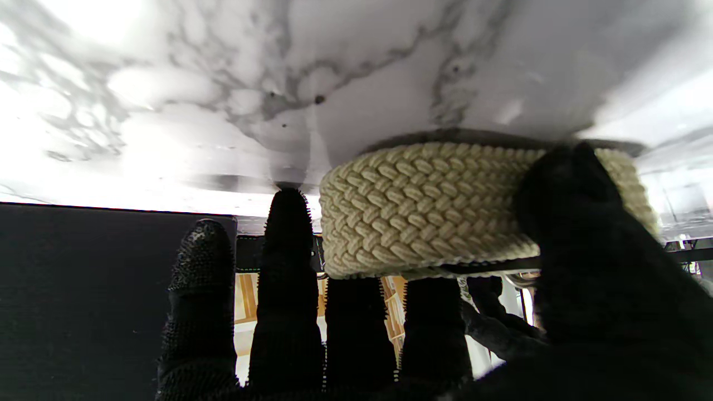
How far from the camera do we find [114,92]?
0.211 ft

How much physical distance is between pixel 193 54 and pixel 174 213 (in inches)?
5.29

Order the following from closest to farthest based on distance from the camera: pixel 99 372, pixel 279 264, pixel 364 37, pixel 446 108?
1. pixel 364 37
2. pixel 446 108
3. pixel 279 264
4. pixel 99 372

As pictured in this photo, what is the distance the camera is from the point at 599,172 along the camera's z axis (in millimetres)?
68

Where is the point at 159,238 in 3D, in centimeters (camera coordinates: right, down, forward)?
(-9.9, 1.8, 15.9)

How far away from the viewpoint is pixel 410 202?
0.244 ft

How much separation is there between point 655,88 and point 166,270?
199 mm

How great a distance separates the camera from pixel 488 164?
7.8 centimetres

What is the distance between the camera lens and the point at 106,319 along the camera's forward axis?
0.139 metres

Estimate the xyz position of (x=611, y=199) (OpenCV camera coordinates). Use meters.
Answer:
(0.055, -0.001, 0.063)

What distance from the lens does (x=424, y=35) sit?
2.12 inches

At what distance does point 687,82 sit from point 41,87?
0.473ft

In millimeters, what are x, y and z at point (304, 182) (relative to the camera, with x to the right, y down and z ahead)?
(-18, -9, 122)

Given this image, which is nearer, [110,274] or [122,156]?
[122,156]

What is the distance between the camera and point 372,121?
8.2cm

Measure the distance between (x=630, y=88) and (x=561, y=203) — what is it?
3.7cm

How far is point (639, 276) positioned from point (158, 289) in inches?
7.11

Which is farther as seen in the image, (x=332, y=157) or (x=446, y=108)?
(x=332, y=157)

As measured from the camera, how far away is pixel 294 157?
104 millimetres

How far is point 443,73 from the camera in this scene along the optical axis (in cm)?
6.4

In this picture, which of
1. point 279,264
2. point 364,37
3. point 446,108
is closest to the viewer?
point 364,37

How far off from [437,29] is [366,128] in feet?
0.117

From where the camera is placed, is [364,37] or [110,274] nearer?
[364,37]
